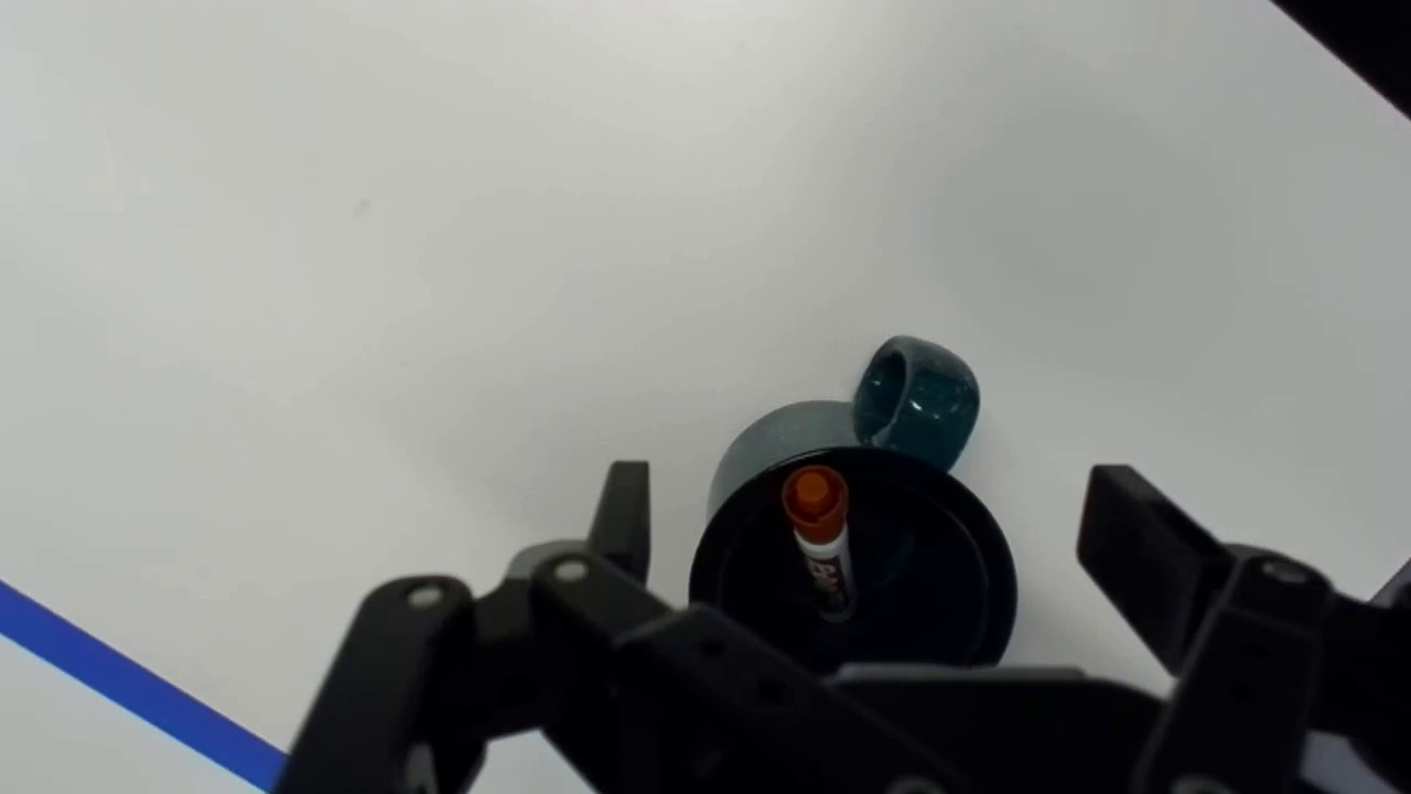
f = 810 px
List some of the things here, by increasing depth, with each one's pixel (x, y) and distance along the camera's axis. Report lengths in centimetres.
orange marker: [815, 499], 22.8 cm
dark teal mug: [915, 397], 25.8 cm
dark teal mug: [935, 572], 30.1 cm

